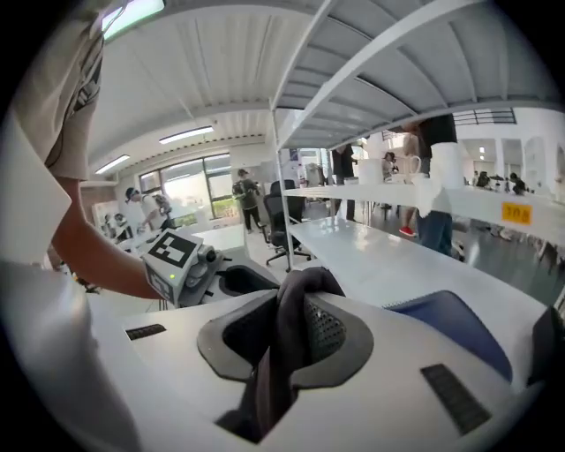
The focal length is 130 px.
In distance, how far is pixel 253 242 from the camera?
9.723 feet

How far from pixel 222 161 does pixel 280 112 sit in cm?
288.1

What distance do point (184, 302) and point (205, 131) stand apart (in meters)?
3.34

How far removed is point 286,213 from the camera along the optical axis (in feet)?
4.44

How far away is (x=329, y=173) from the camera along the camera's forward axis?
1.41 metres

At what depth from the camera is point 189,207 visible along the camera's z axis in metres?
4.08

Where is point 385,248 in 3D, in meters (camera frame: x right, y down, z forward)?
(0.608, 0.143, 0.726)

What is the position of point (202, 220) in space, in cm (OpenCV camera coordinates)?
(-275.5, -17.6, 384.9)

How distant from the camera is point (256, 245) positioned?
2.71 metres

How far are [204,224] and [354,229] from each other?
4.33 metres

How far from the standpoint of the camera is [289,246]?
1436 mm

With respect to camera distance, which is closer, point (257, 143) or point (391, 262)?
point (391, 262)

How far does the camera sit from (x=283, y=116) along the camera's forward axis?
95.78 inches

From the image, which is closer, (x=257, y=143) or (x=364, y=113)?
(x=364, y=113)

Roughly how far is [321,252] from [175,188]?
535.2 cm

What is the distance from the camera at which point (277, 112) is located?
2.24 m

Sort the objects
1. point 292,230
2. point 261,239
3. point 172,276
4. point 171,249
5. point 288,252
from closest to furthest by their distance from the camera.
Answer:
point 172,276 → point 171,249 → point 292,230 → point 288,252 → point 261,239
